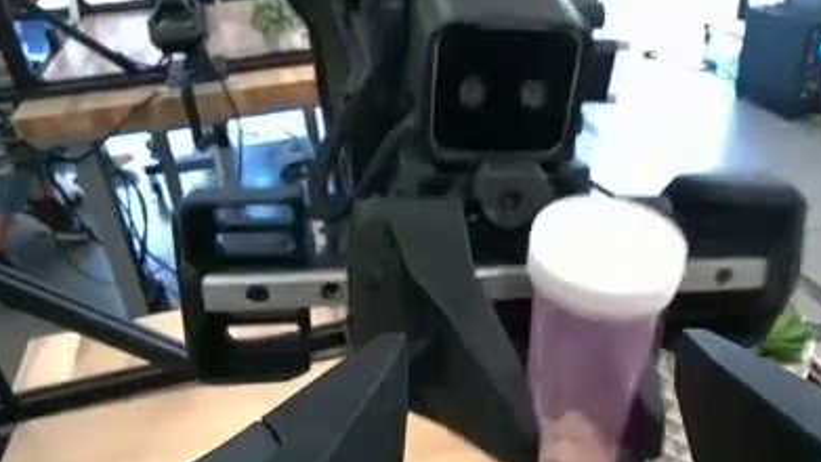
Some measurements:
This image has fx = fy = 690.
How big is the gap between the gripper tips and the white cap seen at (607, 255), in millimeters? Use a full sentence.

Measured at the fingertips, my distance to the white cap seen at (607, 255) is 20 millimeters.

